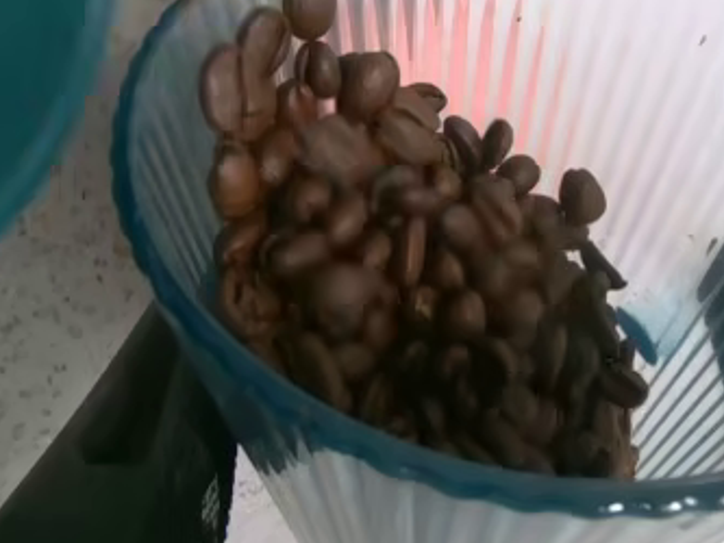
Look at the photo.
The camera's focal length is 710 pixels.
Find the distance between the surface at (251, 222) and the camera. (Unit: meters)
0.111 m.
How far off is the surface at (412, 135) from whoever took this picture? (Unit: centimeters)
11.8 cm.
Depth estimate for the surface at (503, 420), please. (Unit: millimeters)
105 mm.
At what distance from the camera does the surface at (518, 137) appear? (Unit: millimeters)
139 mm.
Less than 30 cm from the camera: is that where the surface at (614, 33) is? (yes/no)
Yes.
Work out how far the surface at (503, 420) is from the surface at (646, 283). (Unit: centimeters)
5.1 cm.
